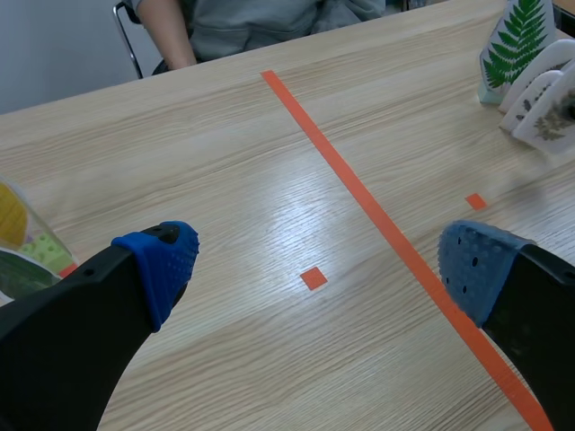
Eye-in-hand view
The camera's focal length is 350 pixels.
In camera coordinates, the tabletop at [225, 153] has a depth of forty-four centimetres.
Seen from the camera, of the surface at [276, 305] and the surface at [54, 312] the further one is the surface at [276, 305].
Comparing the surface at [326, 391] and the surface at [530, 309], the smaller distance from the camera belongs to the surface at [530, 309].
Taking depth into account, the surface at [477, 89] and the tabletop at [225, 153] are thirty-seven centimetres apart.
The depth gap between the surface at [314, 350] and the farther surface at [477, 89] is twenty centimetres.
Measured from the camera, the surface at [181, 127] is forty-six centimetres away.
